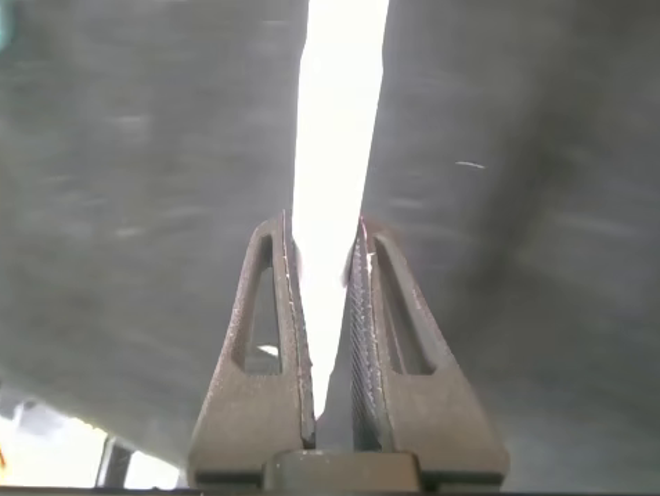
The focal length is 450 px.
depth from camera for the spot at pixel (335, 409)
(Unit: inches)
Roughly 12.1 in.
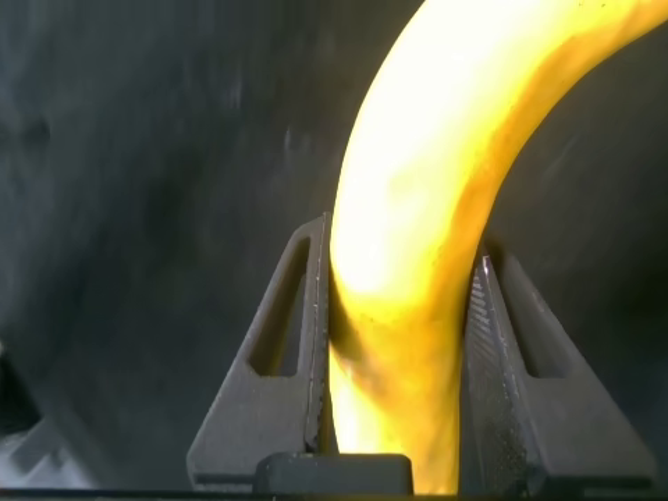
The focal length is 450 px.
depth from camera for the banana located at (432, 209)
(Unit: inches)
Roughly 3.6 in.
